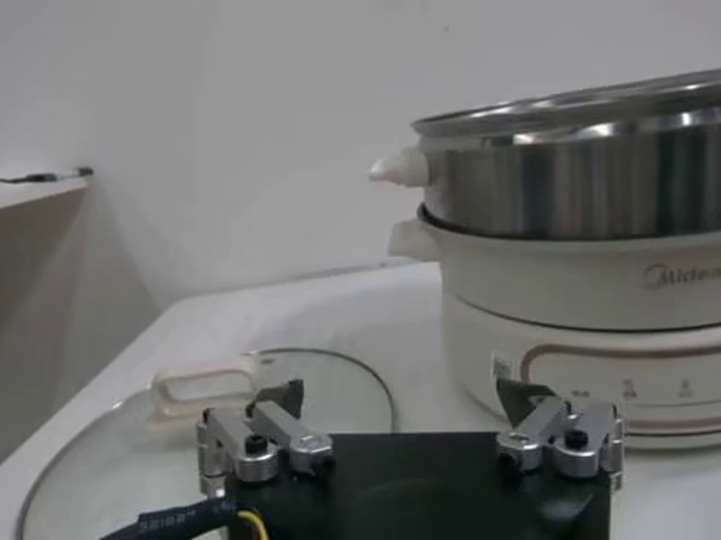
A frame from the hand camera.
Please verify whether the lens is less than 0.51 m from pixel (524, 140). (yes/no)
yes
Quick one: depth of pixel (558, 374)? Report lengths in meters.
roughly 0.299 m
Which of pixel (5, 322) and pixel (179, 94) is the camera farther from?
pixel (5, 322)
what depth is pixel (704, 294) at
Report lengths in meters.
roughly 0.256 m
Please determine whether pixel (497, 75) is closer to the camera than pixel (383, 460). (yes/no)
no
